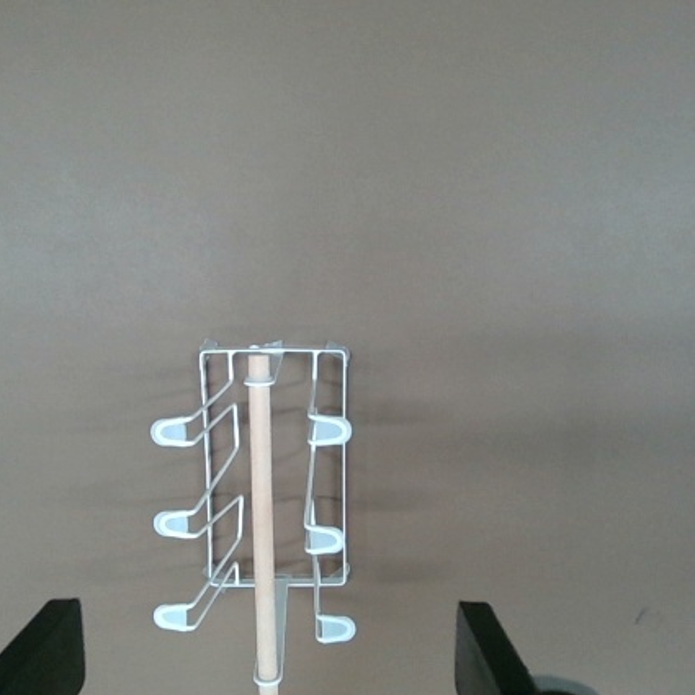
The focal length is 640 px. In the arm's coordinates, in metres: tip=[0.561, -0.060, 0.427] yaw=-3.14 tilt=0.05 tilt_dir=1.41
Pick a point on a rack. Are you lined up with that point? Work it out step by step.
Rack: at (233, 372)
Spot straight below the gripper: (302, 403)
Error right in the image ≈ -0.063 m
Error up in the image ≈ 0.030 m
Image right, in the arm's axes = (cos(yaw), sin(yaw)) = (cos(-3.14), sin(-3.14)) = (-1.000, -0.002)
Image up, in the arm's axes = (-sin(yaw), cos(yaw)) = (0.002, -1.000)
Move = error right × image right + error up × image up = -0.063 × (-1.000, -0.002) + 0.030 × (0.002, -1.000) = (0.063, -0.030) m
New position = tip + move = (0.561, -0.060) + (0.063, -0.030) = (0.624, -0.090) m
Length of the move = √(0.063² + (-0.030)²) = 0.070 m
Lined up (within 0.02 m)? 0.070 ≥ 0.02, so no
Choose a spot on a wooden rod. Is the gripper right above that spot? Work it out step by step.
Wooden rod: at (262, 507)
Spot straight below the gripper: (302, 403)
Error right in the image ≈ -0.024 m
Error up in the image ≈ -0.045 m
Image right, in the arm's axes = (cos(yaw), sin(yaw)) = (cos(-3.14), sin(-3.14)) = (-1.000, -0.002)
Image up, in the arm's axes = (-sin(yaw), cos(yaw)) = (0.002, -1.000)
Move = error right × image right + error up × image up = -0.024 × (-1.000, -0.002) + (-0.045) × (0.002, -1.000) = (0.024, 0.045) m
New position = tip + move = (0.561, -0.060) + (0.024, 0.045) = (0.585, -0.015) m
Length of the move = √(0.024² + 0.045²) = 0.051 m
Lined up (within 0.02 m)? 0.051 ≥ 0.02, so no
